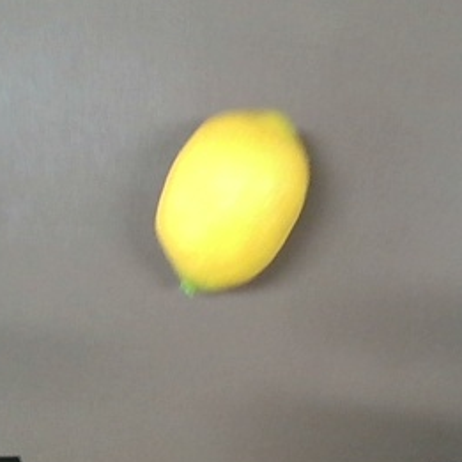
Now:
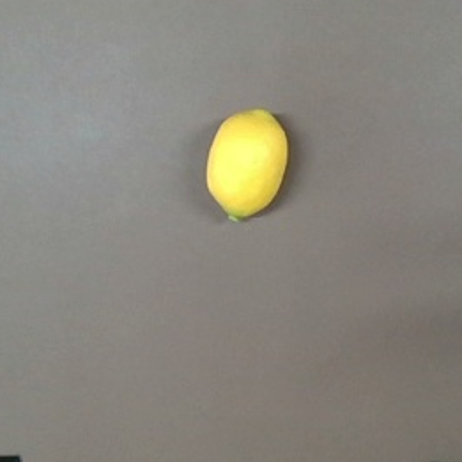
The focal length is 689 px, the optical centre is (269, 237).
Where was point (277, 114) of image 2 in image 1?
[302, 128]
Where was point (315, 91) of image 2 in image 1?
[374, 111]
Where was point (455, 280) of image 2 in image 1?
out of view
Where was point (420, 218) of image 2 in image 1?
out of view
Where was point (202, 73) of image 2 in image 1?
[196, 39]
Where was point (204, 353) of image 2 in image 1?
out of view
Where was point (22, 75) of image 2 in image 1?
out of view
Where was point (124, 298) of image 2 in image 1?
out of view
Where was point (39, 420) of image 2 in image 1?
out of view
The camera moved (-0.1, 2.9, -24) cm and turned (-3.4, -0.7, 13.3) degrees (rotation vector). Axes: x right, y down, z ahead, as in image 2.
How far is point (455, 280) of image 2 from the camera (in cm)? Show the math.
Same point in image 1: out of view, so can't triangulate
Depth ≈ 60.1 cm
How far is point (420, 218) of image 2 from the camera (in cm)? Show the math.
Same point in image 1: out of view, so can't triangulate
Depth ≈ 59.5 cm
